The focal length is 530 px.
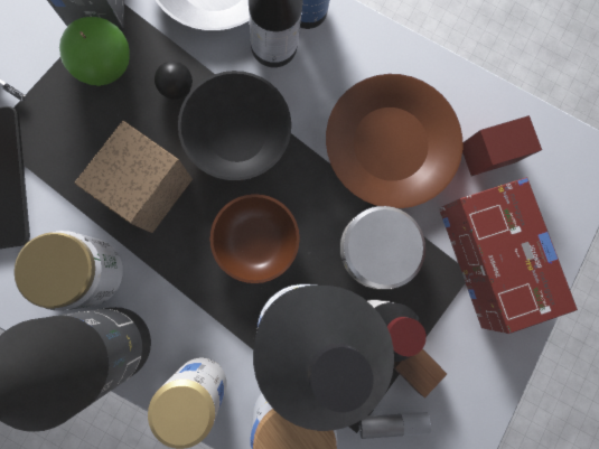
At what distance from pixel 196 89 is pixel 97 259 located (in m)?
0.199

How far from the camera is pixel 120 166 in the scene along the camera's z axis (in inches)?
18.68

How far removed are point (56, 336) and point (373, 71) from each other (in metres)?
0.430

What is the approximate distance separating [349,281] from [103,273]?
25.0 centimetres

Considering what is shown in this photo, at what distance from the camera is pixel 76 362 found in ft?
1.163

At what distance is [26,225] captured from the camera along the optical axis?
21.54 inches

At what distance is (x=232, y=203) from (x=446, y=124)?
0.250 meters

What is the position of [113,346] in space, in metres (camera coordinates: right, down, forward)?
(-0.149, 0.097, 0.422)

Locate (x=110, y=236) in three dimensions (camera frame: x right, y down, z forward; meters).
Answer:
(-0.202, 0.013, 0.561)

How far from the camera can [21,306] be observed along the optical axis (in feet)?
1.796

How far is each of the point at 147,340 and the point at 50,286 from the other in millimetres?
119

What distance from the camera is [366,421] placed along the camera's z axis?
537mm

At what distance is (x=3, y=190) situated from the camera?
54.8 cm

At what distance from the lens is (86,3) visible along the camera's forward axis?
1.736ft

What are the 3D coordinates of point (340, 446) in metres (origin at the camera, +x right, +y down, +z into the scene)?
(0.043, 0.229, 0.552)

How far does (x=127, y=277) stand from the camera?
557 millimetres

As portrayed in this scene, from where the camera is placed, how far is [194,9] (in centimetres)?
58.8
